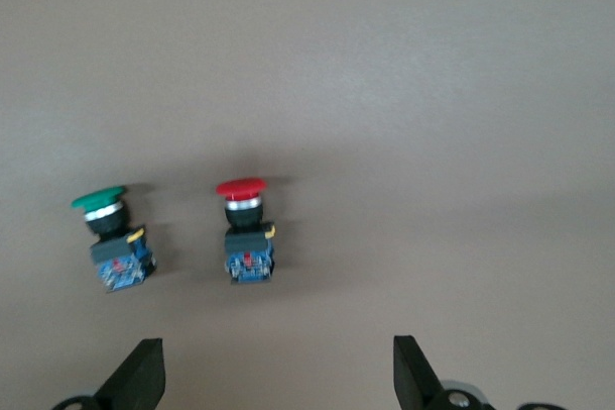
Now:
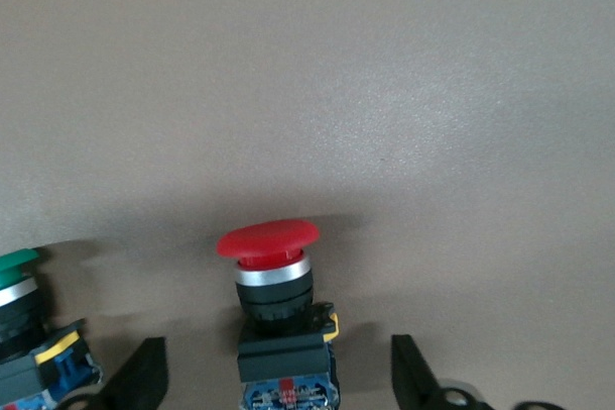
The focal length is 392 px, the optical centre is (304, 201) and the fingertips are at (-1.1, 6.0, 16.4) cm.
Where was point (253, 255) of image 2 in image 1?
[233, 195]
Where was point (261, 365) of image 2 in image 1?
[235, 246]
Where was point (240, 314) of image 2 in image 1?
[226, 225]
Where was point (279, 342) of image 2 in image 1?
[244, 235]
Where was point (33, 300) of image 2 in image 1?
[122, 212]
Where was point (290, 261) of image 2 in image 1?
[252, 198]
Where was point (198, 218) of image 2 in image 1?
[206, 174]
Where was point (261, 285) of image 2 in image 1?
[236, 209]
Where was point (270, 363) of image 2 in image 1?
[240, 245]
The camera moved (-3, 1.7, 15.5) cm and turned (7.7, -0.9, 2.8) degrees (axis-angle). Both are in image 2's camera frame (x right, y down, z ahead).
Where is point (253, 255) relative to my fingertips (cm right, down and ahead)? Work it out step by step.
Same point in image 1: (233, 195)
Lens distortion: small
Without the rotation = (233, 195) rotated by (-7.7, 0.9, -2.8) degrees = (240, 251)
Shift in x = 240 - 253 = -13 px
Pixels from centre = 240 - 304 = -64 px
Depth = (focal length * move right - pixels from centre * move ahead) / shift = (392 * (-3) - (-64) * 15.5) / (-13) = (-1176 - (-992)) / (-13) = -184 / (-13) = 14.2 cm
Right of the camera = (x - centre x) * depth / focal length = (253 - 304) * 14.2 / 392 = -1.8 cm
Down from the camera = (y - centre y) * depth / focal length = (255 - 201) * 14.2 / 392 = 2.0 cm
From the fingertips = (right, down, depth) - fingertips = (-1.8, 2.0, 14.2) - (-1.1, 6.0, 16.4) = (-0.7, -4.0, -2.2) cm
Between the fingers? no
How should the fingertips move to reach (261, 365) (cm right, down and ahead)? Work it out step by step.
Same point in image 1: (235, 246)
Lens distortion: small
Without the rotation = (235, 246) rotated by (-7.7, 0.9, -2.8) degrees = (243, 304)
Shift in y = 304 - 365 = -61 px
Pixels from centre = 304 - 201 = 103 px
Depth = (focal length * move down - pixels from centre * move ahead) / shift = (392 * 1.7 - 103 * 15.5) / (-61) = (666.4 - 1596.5) / (-61) = -930.1 / (-61) = 15.2 cm
Right of the camera = (x - centre x) * depth / focal length = (261 - 304) * 15.2 / 392 = -1.7 cm
Down from the camera = (y - centre y) * depth / focal length = (365 - 201) * 15.2 / 392 = 6.4 cm
From the fingertips = (right, down, depth) - fingertips = (-1.7, 6.4, 15.2) - (-1.1, 6.0, 16.4) = (-0.6, 0.4, -1.2) cm
Between the fingers? yes
